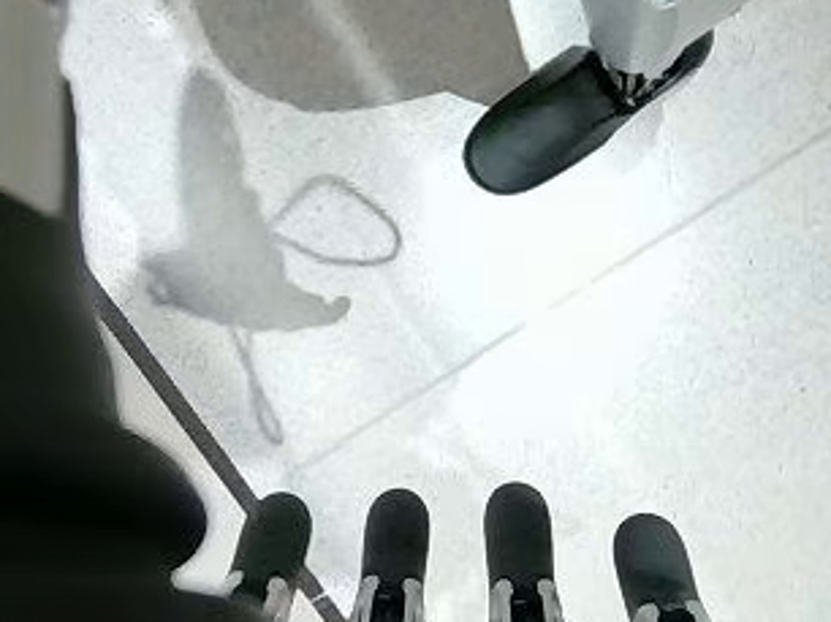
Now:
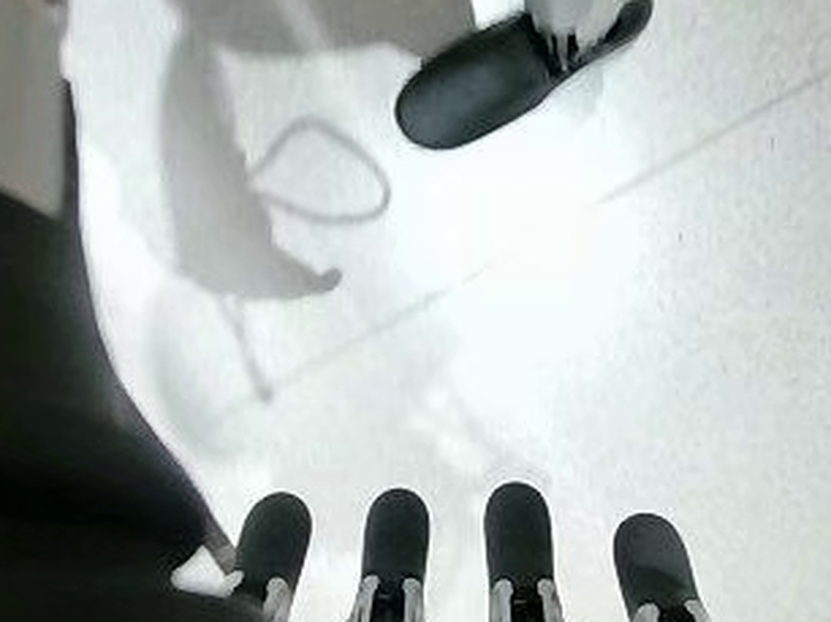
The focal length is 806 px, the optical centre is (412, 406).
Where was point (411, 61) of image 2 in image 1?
[476, 107]
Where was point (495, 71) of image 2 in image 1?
[562, 112]
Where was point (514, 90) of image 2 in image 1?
[582, 130]
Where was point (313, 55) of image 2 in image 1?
[383, 107]
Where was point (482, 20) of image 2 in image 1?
[535, 64]
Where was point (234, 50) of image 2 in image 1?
[304, 108]
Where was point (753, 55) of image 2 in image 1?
[813, 81]
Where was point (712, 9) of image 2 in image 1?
[770, 39]
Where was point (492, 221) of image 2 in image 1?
[561, 257]
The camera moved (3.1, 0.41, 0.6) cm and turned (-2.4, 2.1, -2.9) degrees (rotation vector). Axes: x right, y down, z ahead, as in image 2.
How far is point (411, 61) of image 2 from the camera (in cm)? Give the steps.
Same point in image 1: (476, 107)
Lens distortion: small
With the camera's turn undone = (476, 107) rotated by (2.4, -2.1, 2.9) degrees = (463, 72)
Shift in x = 463 - 411 = 52 px
Pixels from centre = 463 - 412 = 51 px
Depth = (focal length * move right - pixels from centre * move ahead) / shift = (806 * 3.1 - 51 * 0.6) / 52 = (2498.6 - 30.6) / 52 = 2468 / 52 = 47.5 cm
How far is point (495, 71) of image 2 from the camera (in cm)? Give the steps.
Same point in image 1: (562, 112)
Lens distortion: small
With the camera's turn undone = (562, 112) rotated by (2.4, -2.1, 2.9) degrees = (549, 83)
Shift in x = 549 - 495 = 54 px
Pixels from centre = 549 - 412 = 137 px
Depth = (focal length * move right - pixels from centre * move ahead) / shift = (806 * 3.1 - 137 * 0.6) / 54 = (2498.6 - 82.2) / 54 = 2416.4 / 54 = 44.7 cm
